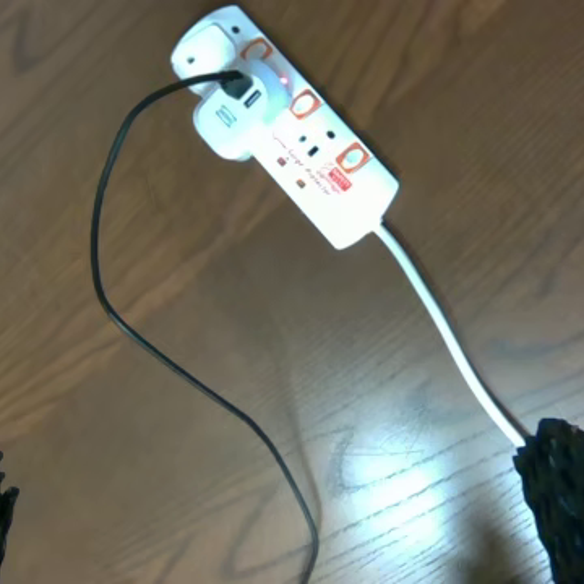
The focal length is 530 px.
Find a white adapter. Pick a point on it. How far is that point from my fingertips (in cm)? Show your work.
Where the fingertips would meet: at (243, 482), depth: about 9.5 cm
White adapter: at (266, 119), depth: about 37.0 cm
Forward = object depth - fingertip depth = 37.0 - 9.5 = 27.5 cm
Right of the fingertips: about 1.6 cm
Down from the fingertips: about -15.4 cm
Total distance = sqrt(forward^2 + right^2 + down^2) = sqrt(27.5^2 + 1.6^2 + (-15.4)^2) = 31.6 cm
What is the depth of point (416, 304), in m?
0.41
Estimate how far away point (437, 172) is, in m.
0.39
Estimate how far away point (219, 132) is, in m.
0.38
